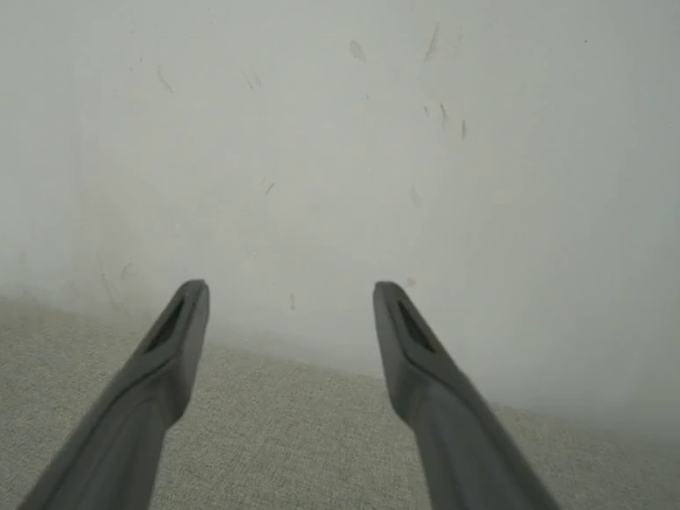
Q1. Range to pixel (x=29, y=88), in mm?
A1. 466

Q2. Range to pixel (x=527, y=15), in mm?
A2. 343

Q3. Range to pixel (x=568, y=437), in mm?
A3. 327

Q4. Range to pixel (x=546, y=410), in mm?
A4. 466

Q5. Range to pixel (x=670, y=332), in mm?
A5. 411

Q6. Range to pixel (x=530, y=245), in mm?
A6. 410

